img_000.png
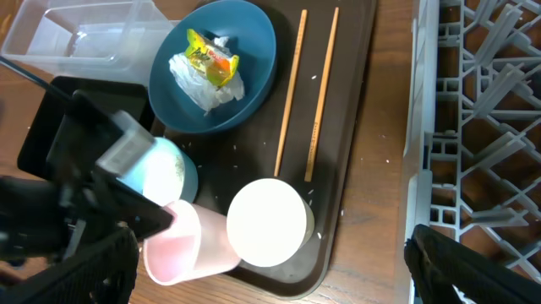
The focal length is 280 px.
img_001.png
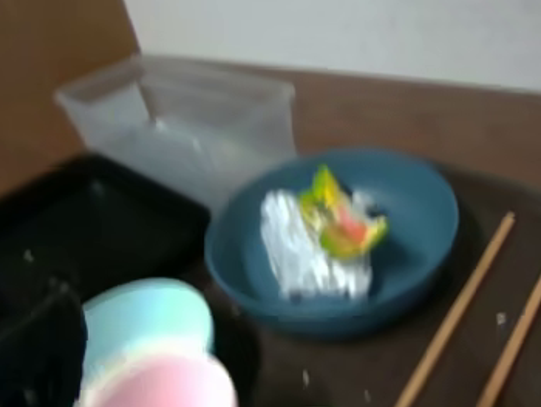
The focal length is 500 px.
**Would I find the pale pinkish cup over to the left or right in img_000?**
left

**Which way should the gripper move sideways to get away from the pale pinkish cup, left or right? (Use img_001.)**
right

